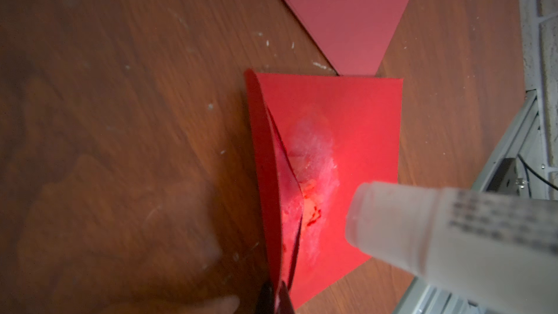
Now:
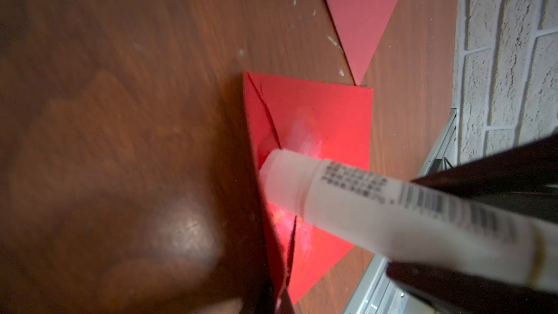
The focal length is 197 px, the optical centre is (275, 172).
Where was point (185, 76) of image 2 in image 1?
[154, 141]
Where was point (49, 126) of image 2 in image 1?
[44, 205]
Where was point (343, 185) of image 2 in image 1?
moved
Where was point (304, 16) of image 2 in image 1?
[278, 53]
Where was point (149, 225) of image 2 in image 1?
[129, 274]
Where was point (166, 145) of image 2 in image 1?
[140, 204]
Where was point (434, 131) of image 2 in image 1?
[497, 126]
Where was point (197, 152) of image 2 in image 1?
[170, 205]
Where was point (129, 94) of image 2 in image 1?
[105, 168]
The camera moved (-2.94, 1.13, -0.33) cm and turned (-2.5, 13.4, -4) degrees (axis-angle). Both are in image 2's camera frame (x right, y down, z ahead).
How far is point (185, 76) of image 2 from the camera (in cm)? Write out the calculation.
Same point in image 1: (154, 141)
Lens distortion: small
Without the rotation = (154, 141) rotated by (2.5, -13.4, 4) degrees = (80, 113)
Disparity in x = 80 - 185 = -105 px
Pixels from centre = 80 - 275 = -195 px
Depth = (focal length * move right - pixels from centre * move ahead) / disparity = (197 * (-2.94) - (-195) * (-0.33)) / (-105) = (-579.18 - 64.35) / (-105) = -643.53 / (-105) = 6.1 cm
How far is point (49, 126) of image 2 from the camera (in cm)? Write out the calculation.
Same point in image 1: (44, 205)
Lens distortion: small
Without the rotation = (44, 205) rotated by (2.5, -13.4, 4) degrees = (-111, 183)
Disparity in x = -111 - 49 = -160 px
Pixels from centre = -111 - 275 = -386 px
Depth = (focal length * move right - pixels from centre * move ahead) / disparity = (197 * (-2.94) - (-386) * (-0.33)) / (-160) = (-579.18 - 127.38) / (-160) = -706.56 / (-160) = 4.4 cm
